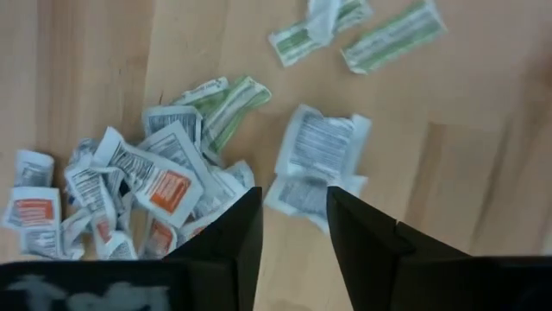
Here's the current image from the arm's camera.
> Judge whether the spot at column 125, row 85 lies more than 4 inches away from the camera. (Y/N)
Y
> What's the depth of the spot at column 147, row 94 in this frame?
Along the camera's viewing axis, the spot at column 147, row 94 is 7.0 inches out.
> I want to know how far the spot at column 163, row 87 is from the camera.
The camera sees the spot at column 163, row 87 at a depth of 6.9 inches.
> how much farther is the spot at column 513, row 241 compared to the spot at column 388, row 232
Relative to the camera, the spot at column 513, row 241 is deeper than the spot at column 388, row 232 by 4.1 inches.
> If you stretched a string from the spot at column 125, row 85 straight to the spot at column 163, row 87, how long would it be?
Taking depth into account, the spot at column 125, row 85 and the spot at column 163, row 87 are 1.0 inches apart.
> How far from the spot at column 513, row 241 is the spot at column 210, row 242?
distance from the spot at column 210, row 242 to the spot at column 513, row 241 is roughly 7.8 inches
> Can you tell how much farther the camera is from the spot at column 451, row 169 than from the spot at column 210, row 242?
Along the optical axis, the spot at column 451, row 169 lies beyond the spot at column 210, row 242 by 4.1 inches.
